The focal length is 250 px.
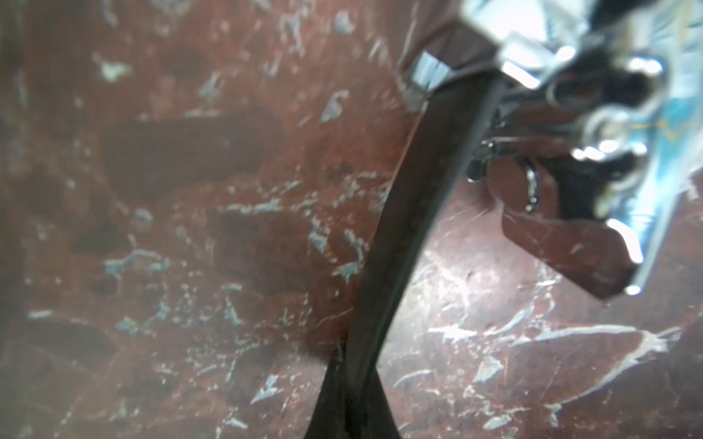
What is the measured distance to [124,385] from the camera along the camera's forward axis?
3.77 inches

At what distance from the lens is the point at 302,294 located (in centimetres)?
8.9

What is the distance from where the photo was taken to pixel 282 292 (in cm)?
8.8

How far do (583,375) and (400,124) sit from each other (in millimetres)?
133

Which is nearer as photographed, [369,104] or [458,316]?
[369,104]

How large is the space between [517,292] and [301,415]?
10.1cm

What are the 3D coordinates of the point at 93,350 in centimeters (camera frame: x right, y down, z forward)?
(-9.5, 4.5, 9.0)

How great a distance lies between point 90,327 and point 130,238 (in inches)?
1.51

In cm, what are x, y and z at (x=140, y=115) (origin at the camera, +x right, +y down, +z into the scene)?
(-6.0, -2.7, 7.0)

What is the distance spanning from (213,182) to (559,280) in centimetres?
12.8

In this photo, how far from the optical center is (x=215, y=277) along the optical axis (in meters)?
0.085

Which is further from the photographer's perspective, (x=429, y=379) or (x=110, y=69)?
(x=429, y=379)

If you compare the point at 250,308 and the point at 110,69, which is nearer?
the point at 110,69

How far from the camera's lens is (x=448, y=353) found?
0.332ft

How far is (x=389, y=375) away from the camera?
10.2 cm

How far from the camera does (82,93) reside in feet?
0.220

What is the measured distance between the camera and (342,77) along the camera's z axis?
70 millimetres
